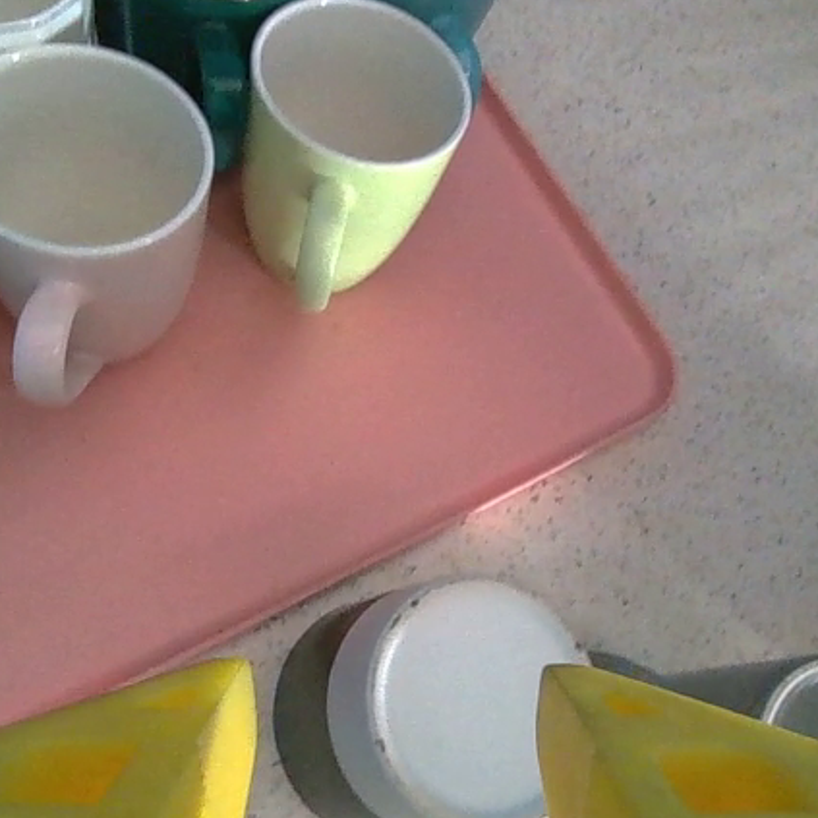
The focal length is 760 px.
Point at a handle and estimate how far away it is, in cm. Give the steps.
Pixel: (51, 370)
Edge pixels: (58, 281), (58, 405)
Size in pixels = 405 - 281 = 124 px
Real size ≈ 3.7 cm
Depth = focal length * real size / size in pixels = 760 * 3.7 / 124 = 22.7 cm
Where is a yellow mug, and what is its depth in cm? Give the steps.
Pixel: (360, 97)
Edge pixels: (265, 263), (399, 12)
Size in pixels = sqrt((399 - 265)^2 + (263 - 12)^2) = 285 px
Real size ≈ 11.2 cm
Depth = focal length * real size / size in pixels = 760 * 11.2 / 285 = 29.9 cm
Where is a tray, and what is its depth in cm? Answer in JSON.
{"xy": [47, 557], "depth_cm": 27.7}
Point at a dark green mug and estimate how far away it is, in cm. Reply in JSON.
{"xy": [188, 20], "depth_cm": 26.6}
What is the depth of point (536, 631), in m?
0.21
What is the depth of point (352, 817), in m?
0.24
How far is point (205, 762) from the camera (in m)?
0.07
